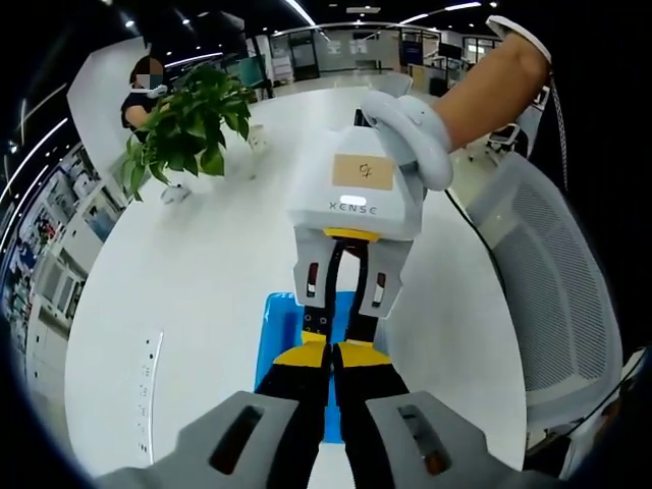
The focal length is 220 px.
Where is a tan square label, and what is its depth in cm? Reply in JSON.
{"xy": [354, 170], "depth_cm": 8.7}
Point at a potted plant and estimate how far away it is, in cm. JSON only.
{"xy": [184, 127], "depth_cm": 30.7}
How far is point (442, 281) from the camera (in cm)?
28.6
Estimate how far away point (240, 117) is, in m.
0.406
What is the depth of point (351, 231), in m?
0.096
